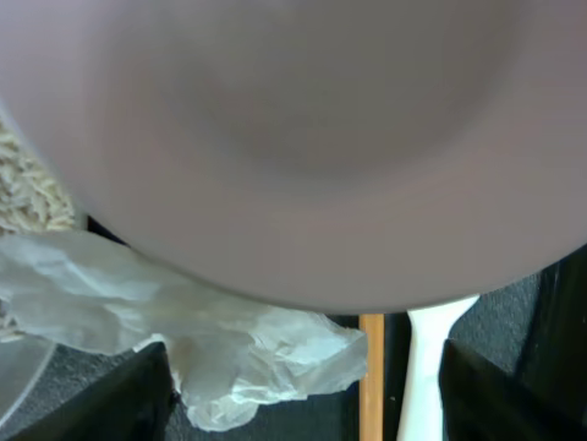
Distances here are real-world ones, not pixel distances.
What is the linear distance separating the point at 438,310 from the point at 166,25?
11.1cm

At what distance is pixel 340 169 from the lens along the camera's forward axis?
11.1 centimetres

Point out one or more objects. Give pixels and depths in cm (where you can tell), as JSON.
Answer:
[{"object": "pink bowl", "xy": [307, 135], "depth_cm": 10.9}, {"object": "pale fork", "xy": [435, 366]}, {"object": "crumpled white tissue", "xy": [203, 333]}]

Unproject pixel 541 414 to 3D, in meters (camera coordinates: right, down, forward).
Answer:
(0.038, 0.030, 0.059)

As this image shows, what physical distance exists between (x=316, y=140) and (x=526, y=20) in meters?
0.07

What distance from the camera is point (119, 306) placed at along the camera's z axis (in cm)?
9.5

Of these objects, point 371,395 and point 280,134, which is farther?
point 371,395

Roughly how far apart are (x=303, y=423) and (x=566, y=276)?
102mm

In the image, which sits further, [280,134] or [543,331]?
[543,331]

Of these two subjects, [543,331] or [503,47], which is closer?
[503,47]

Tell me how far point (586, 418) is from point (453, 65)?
128 millimetres

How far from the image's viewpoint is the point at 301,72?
0.345ft

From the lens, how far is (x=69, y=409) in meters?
0.06

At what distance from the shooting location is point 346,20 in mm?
104

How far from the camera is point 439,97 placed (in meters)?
0.11

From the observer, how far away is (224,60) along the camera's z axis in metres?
0.10

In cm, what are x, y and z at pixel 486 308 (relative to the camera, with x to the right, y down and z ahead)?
(6.5, 3.0, 13.1)

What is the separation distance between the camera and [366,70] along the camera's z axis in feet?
0.35
